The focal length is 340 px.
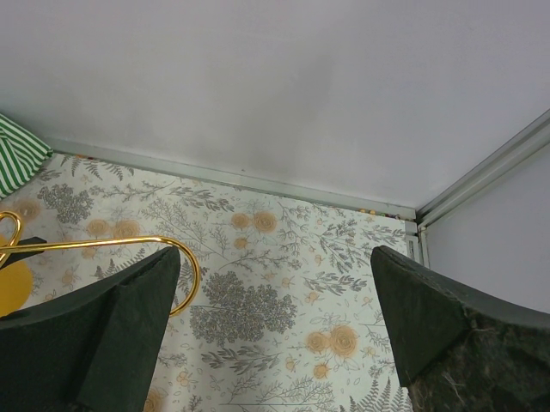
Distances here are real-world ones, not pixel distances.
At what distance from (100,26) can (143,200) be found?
25.2 centimetres

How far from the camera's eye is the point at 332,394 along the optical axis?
0.463 m

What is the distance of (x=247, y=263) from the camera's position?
0.524m

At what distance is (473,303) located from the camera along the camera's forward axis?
8.0cm

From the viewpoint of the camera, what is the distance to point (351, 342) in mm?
501

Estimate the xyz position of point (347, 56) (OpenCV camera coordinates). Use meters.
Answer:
(0.078, -0.172, 0.375)

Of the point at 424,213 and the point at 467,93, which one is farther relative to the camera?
the point at 424,213

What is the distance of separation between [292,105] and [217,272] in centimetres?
26.5

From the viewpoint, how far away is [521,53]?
354mm

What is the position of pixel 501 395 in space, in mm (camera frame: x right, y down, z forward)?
(45, 37, 67)

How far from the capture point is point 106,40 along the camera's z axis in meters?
0.384

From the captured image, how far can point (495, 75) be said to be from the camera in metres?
0.380

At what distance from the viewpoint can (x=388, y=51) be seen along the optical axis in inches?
14.42

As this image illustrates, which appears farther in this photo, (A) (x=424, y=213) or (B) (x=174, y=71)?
(A) (x=424, y=213)

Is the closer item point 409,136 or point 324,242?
point 409,136

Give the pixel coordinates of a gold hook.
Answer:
(197, 277)

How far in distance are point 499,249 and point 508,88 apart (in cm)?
22.5

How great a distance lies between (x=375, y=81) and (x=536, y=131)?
0.228m
